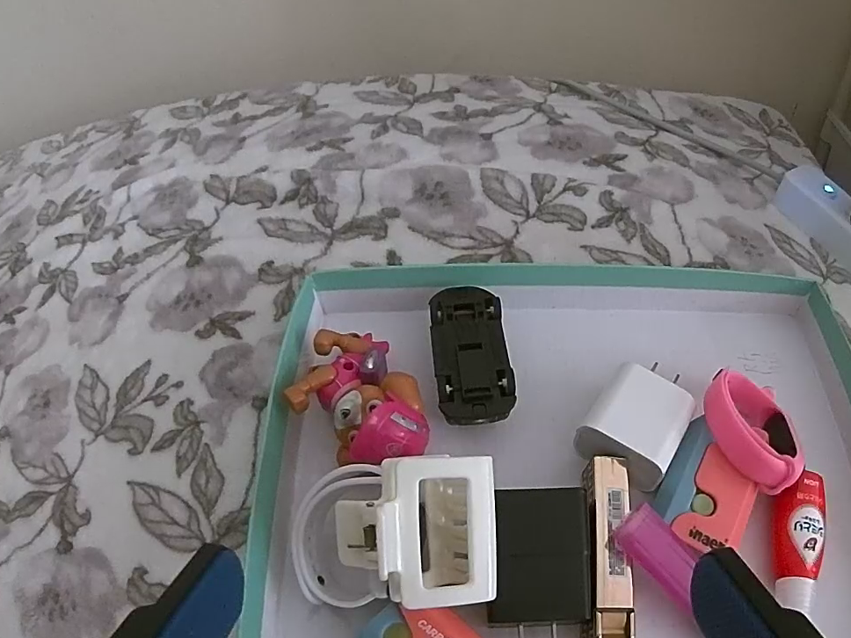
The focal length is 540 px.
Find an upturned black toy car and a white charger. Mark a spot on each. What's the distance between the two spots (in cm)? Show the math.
Upturned black toy car: at (470, 352), depth ≈ 24.5 cm
White charger: at (629, 431), depth ≈ 22.0 cm
Difference across the image ≈ 7.5 cm
Depth difference = 24.5 - 22.0 = 2.5 cm
Straight-line distance = √(difference across the image² + depth difference²) = √(7.5² + 2.5²) = 7.9 cm
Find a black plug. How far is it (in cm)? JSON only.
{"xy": [541, 563], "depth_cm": 19.1}
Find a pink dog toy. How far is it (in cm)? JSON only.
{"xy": [365, 405], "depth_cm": 22.3}
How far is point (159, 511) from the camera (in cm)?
23.5
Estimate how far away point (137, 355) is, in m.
0.29
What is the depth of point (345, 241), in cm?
33.0
